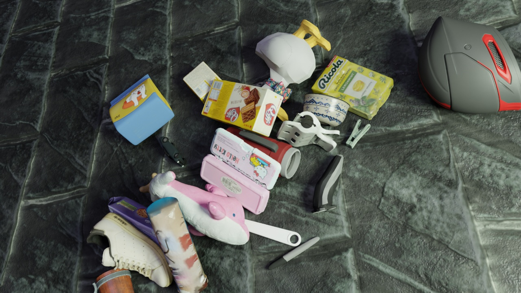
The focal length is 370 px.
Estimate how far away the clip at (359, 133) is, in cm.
93.1
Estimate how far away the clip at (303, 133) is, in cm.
92.5
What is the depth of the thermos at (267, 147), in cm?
94.4
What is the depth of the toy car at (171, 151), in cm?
105.7
